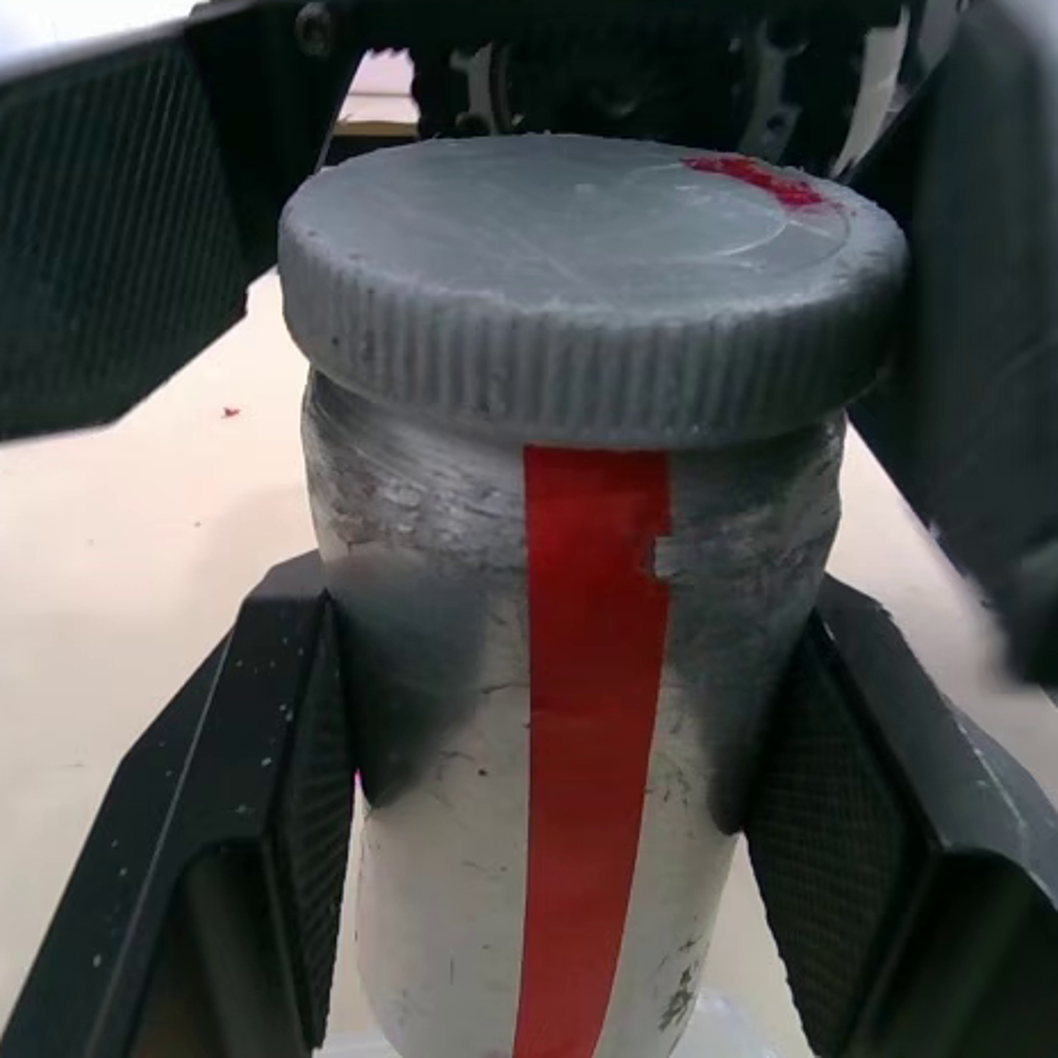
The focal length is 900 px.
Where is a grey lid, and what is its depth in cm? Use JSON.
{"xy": [549, 290], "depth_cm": 5.6}
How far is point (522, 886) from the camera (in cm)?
7.7
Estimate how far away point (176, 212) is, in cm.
7.3
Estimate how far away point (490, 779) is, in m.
0.072
